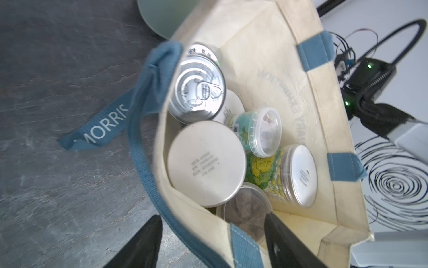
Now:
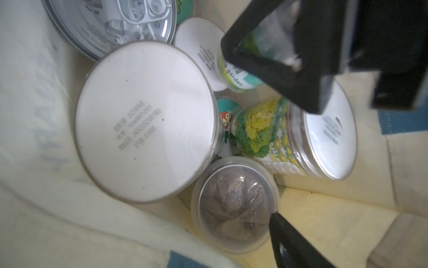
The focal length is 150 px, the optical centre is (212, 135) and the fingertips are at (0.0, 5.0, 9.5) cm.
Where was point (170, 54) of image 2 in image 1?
[226, 130]
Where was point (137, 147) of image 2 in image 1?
[203, 175]
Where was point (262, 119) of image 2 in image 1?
[264, 165]
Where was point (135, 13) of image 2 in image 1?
[204, 96]
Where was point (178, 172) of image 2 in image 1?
[225, 191]
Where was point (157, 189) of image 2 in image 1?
[212, 200]
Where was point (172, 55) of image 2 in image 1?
[227, 131]
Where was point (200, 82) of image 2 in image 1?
[240, 148]
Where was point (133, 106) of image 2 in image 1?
[203, 154]
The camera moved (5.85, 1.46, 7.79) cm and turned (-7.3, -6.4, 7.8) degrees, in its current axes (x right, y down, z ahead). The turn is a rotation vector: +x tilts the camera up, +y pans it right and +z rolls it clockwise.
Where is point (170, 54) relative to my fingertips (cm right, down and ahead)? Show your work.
Match in image 1: (226, 130)
Lens distortion: small
Without the rotation = (226, 130) rotated by (7.3, 6.4, -7.8) degrees = (241, 107)
Parallax in x = 241 − 170 = 71 px
Pixels from centre = 241 − 212 = 29 px
Depth = (focal length × move right − pixels from centre × move ahead) / parallax = (150 × 5.85 − 29 × 7.79) / 71 = (877.5 − 225.91) / 71 = 651.59 / 71 = 9.2 cm
Right of the camera ≈ -2.6 cm
Down from the camera ≈ -4.6 cm
Offset = (right, down, depth) − fingertips = (-2.6, -4.6, 9.2) − (0.0, 5.0, 9.5) = (-2.6, -9.6, -0.3) cm
Is that point where the fingertips would close? no
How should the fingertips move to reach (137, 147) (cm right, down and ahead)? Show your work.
Match in image 1: (203, 175)
Lens distortion: small
Without the rotation = (203, 175) rotated by (7.3, 6.4, -7.8) degrees = (224, 155)
Parallax in x = 224 − 137 = 87 px
Pixels from centre = 224 − 212 = 12 px
Depth = (focal length × move right − pixels from centre × move ahead) / parallax = (150 × 5.85 − 12 × 7.79) / 87 = (877.5 − 93.48) / 87 = 784.02 / 87 = 9.0 cm
Right of the camera = (x − centre x) × depth / focal length = (137 − 212) × 9.0 / 150 = -4.5 cm
Down from the camera = (y − centre y) × depth / focal length = (147 − 135) × 9.0 / 150 = 0.7 cm
Offset = (right, down, depth) − fingertips = (-4.5, 0.7, 9.0) − (0.0, 5.0, 9.5) = (-4.5, -4.3, -0.5) cm
Is that point where the fingertips would close? no
